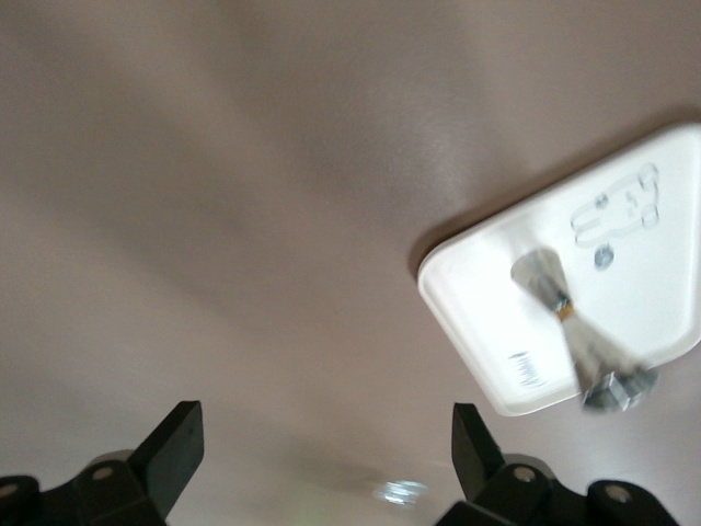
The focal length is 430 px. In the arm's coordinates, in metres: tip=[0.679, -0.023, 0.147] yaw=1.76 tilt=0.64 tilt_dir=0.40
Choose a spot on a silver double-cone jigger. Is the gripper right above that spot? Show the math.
Silver double-cone jigger: at (615, 380)
Going straight down, the gripper lands at: (301, 212)
Error right in the picture ≈ 0.180 m
Error up in the picture ≈ -0.073 m
Picture right, in the arm's axes = (cos(yaw), sin(yaw)) = (cos(1.76), sin(1.76)) = (-0.188, 0.982)
Picture up, in the arm's axes = (-sin(yaw), cos(yaw)) = (-0.982, -0.188)
Move = error right * picture right + error up * picture up = 0.180 * (-0.188, 0.982) + (-0.073) * (-0.982, -0.188) = (0.038, 0.190) m
New position = tip + move = (0.679, -0.023) + (0.038, 0.190) = (0.717, 0.167) m
Length of the move = sqrt(0.038^2 + 0.190^2) = 0.194 m
Lined up (within 0.02 m)? 0.194 >= 0.02, so no
